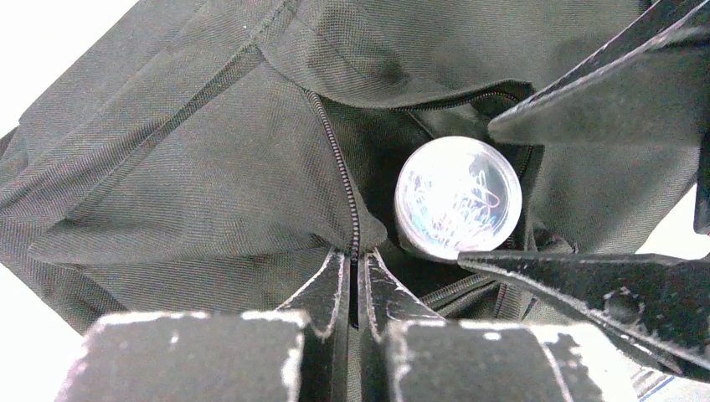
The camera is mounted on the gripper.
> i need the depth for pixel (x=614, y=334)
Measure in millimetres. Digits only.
94
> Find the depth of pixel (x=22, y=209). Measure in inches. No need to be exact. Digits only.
7
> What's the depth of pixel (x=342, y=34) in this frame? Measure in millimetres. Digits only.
182
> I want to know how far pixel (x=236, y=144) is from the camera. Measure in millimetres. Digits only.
175
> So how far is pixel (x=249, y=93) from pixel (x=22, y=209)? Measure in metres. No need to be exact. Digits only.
0.13
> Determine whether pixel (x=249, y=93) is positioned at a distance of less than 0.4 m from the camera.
Yep
